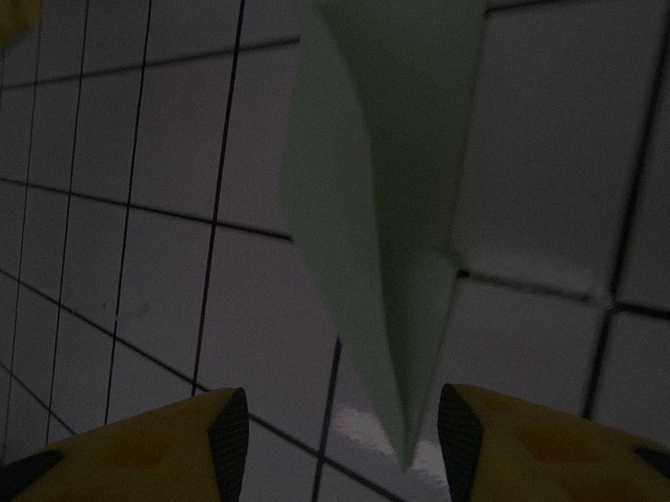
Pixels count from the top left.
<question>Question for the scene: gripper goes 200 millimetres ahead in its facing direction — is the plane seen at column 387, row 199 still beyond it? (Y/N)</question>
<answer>N.</answer>
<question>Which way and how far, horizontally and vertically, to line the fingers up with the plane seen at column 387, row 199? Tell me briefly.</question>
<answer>You'd go 21 millimetres right and 14 millimetres up.</answer>
